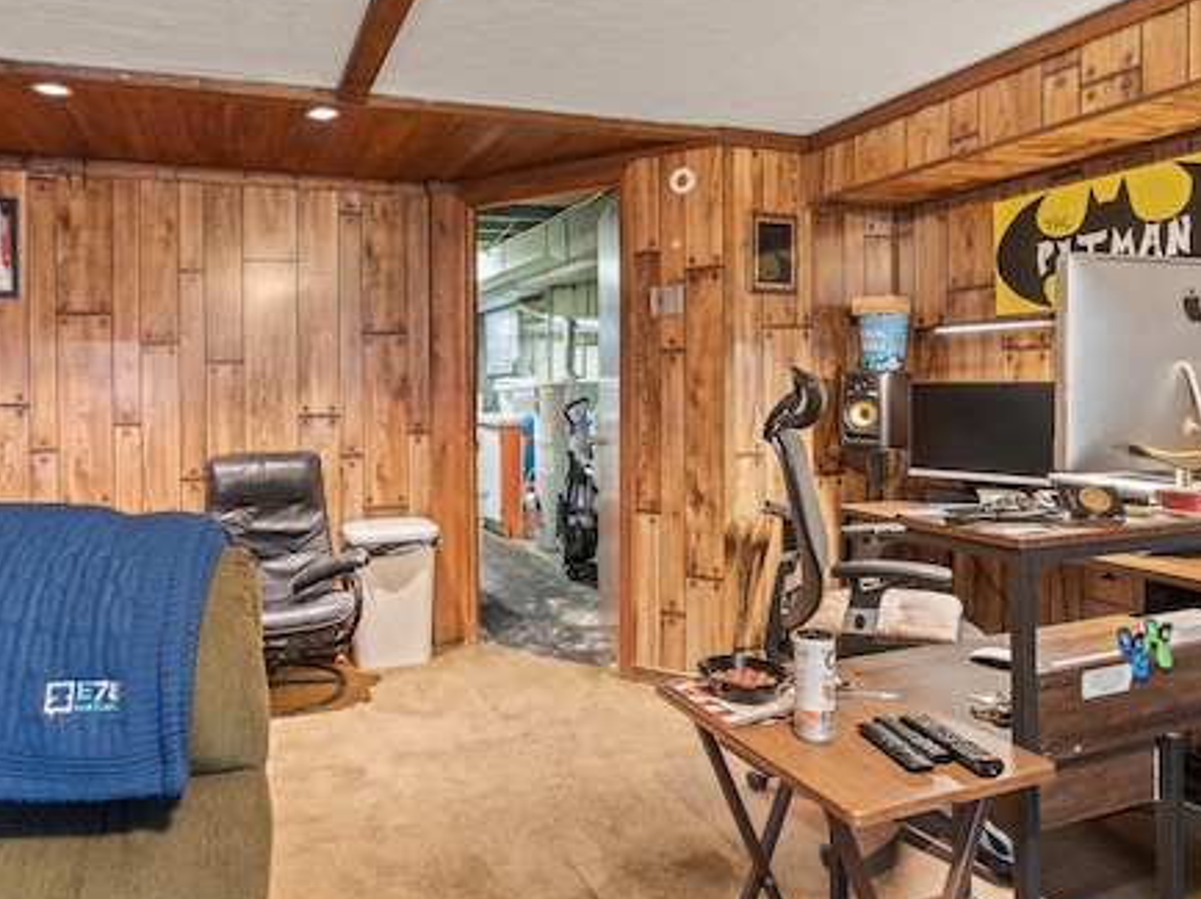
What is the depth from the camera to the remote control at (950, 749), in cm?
139.3
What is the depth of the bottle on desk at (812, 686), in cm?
145.8
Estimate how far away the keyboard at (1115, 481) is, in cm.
163.4
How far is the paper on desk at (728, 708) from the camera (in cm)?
156.6
